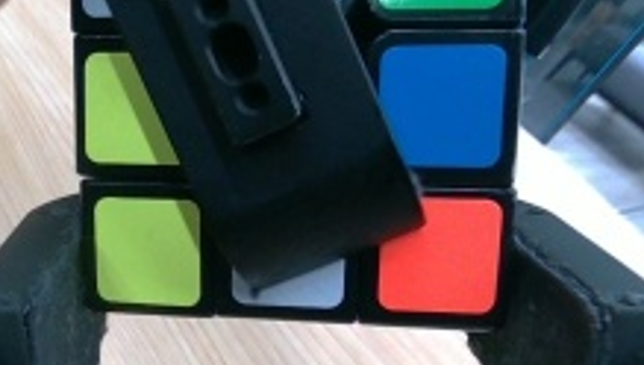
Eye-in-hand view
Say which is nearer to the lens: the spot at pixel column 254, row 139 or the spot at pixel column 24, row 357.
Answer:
spot at pixel column 24, row 357
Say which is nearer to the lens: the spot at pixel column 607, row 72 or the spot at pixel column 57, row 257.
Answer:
spot at pixel column 57, row 257
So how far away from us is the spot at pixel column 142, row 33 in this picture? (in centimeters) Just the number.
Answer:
8.3
